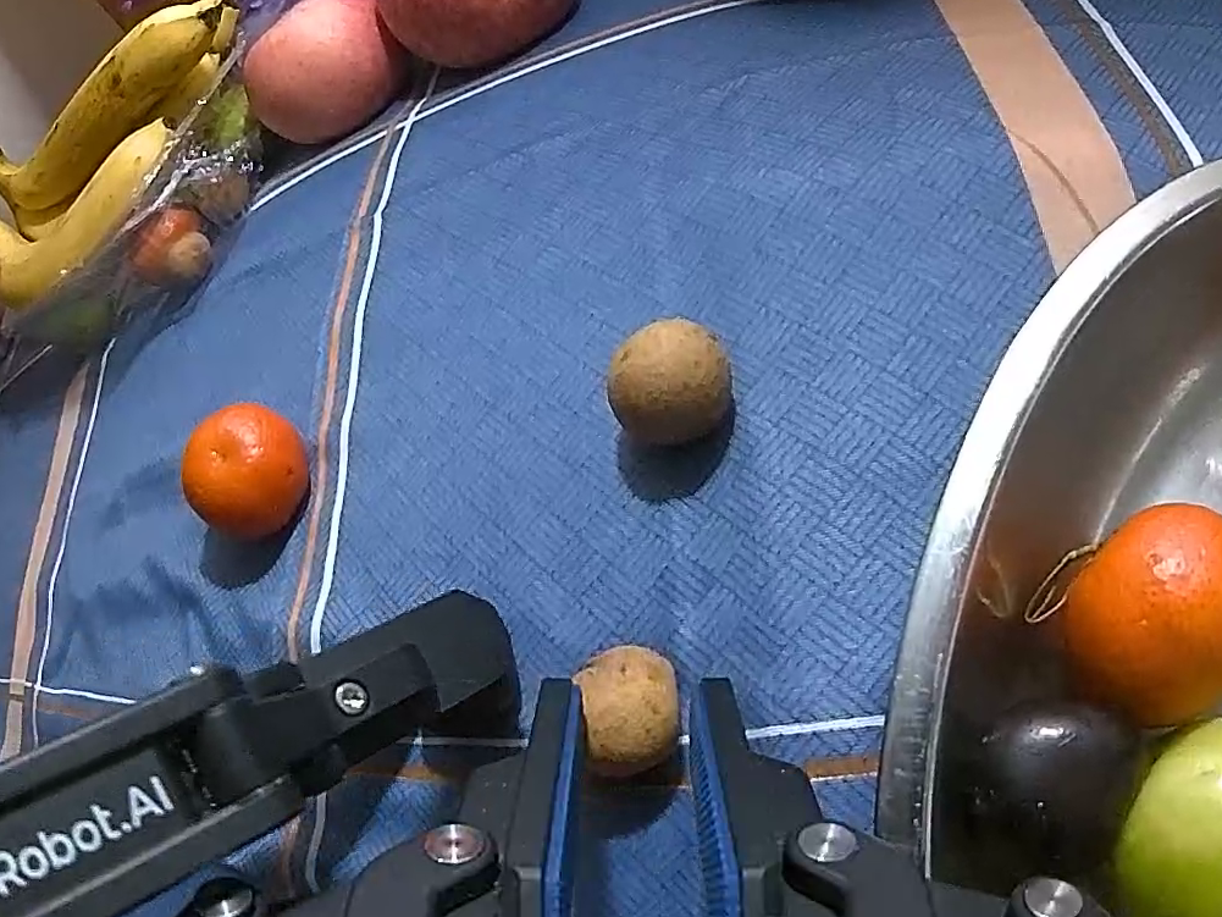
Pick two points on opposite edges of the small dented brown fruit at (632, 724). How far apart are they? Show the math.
Actual size ≈ 2.2 cm
Endpoints: (619, 646), (641, 772)
Apparent size = √((641 - 619)² + (772 - 646)²) = 128 px
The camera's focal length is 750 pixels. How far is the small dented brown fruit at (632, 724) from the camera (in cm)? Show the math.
Distance = focal length × actual size / apparent size = 750 × 2.2 / 128 = 12.9 cm
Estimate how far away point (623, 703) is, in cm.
12.2
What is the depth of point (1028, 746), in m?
0.09
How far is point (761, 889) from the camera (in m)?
0.07
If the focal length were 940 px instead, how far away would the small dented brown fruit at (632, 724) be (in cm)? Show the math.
Distance = focal length × actual size / apparent size = 940 × 2.2 / 128 = 16.2 cm
